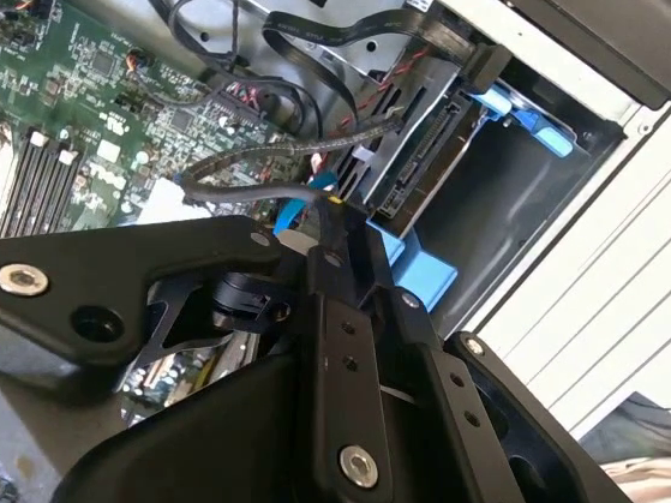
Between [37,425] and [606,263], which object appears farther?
[606,263]

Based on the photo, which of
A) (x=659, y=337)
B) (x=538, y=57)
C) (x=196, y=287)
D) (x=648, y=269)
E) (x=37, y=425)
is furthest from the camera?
(x=659, y=337)

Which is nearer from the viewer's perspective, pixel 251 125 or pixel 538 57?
pixel 538 57

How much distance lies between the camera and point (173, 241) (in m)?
0.096

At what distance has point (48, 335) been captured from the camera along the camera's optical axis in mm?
63

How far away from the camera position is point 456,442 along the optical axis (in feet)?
0.256

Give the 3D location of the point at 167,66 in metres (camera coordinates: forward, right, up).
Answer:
(0.311, -0.111, 0.122)

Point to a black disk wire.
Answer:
(246, 193)

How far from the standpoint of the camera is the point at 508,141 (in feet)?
0.901

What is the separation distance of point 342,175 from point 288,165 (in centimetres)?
8.0

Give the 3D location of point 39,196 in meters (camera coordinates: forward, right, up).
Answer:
(0.345, -0.219, 0.041)

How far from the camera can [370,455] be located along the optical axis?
6.9cm

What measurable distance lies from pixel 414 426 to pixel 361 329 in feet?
0.070

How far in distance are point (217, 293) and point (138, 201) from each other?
273mm

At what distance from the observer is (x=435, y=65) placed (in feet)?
0.687

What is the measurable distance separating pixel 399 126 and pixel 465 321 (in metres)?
0.096

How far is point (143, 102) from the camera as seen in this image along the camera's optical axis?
1.047ft

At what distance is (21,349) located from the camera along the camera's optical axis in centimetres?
6.3
